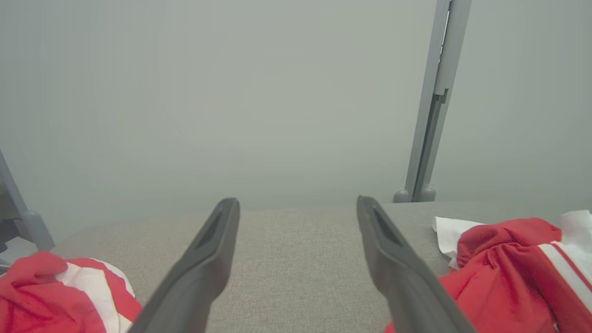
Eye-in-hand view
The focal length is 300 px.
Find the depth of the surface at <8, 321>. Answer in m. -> 0.238 m
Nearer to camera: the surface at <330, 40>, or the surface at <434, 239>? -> the surface at <434, 239>
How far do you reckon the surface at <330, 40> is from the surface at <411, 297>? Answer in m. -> 0.634 m
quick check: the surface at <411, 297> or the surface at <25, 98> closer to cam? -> the surface at <411, 297>
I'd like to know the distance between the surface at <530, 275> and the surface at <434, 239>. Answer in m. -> 0.146 m
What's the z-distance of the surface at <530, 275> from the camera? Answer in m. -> 0.239 m
